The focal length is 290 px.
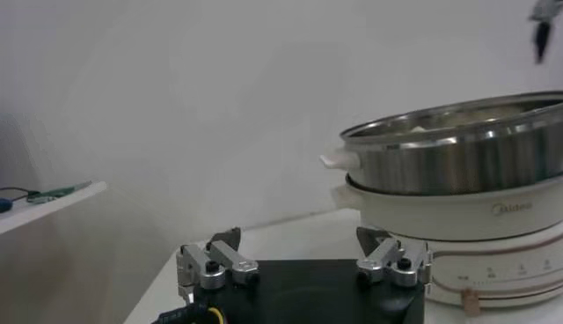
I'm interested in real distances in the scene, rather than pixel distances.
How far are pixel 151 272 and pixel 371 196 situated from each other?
2.131 ft

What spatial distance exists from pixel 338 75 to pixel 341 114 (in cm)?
9.3

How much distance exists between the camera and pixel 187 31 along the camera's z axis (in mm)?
663

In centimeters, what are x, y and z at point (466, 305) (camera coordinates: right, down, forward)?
(20.3, 15.6, 31.8)

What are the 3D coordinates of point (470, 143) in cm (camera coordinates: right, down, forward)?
(18.9, -2.2, 29.1)

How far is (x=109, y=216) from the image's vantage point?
2.395 feet

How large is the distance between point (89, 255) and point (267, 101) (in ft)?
2.001

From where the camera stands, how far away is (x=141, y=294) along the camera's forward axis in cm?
76.7

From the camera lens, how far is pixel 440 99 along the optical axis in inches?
28.50

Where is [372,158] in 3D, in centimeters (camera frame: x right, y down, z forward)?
(11.2, -0.7, 36.5)

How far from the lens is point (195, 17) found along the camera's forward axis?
0.659 metres

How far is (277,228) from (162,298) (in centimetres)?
29.9

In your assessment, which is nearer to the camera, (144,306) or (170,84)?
(144,306)

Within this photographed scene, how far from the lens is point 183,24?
2.165 feet

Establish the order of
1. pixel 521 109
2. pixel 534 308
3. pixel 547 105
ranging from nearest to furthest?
pixel 534 308 < pixel 547 105 < pixel 521 109

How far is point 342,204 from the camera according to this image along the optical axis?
1.419 feet

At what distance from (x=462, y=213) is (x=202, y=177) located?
1.892 ft

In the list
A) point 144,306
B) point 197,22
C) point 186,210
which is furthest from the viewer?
point 186,210

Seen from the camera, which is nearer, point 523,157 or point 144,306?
point 523,157

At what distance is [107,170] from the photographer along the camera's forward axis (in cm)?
71.0

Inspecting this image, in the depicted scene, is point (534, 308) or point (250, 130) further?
point (250, 130)

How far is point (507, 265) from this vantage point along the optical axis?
308 mm

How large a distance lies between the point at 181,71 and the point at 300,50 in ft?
0.936
